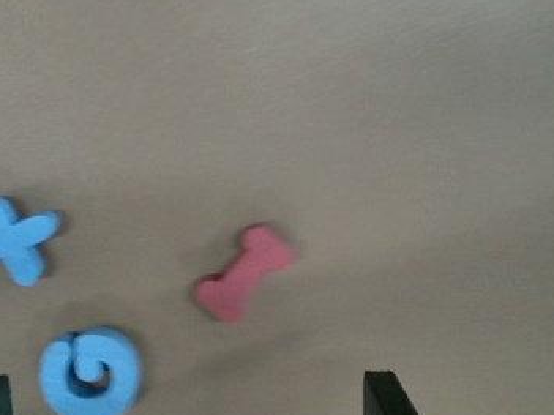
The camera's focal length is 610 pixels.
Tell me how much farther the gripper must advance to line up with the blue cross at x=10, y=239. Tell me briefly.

About 3.6 centimeters along the axis.

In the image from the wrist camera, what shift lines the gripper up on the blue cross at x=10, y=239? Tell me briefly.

Shift it 5.9 centimeters to the left and 3.2 centimeters up.

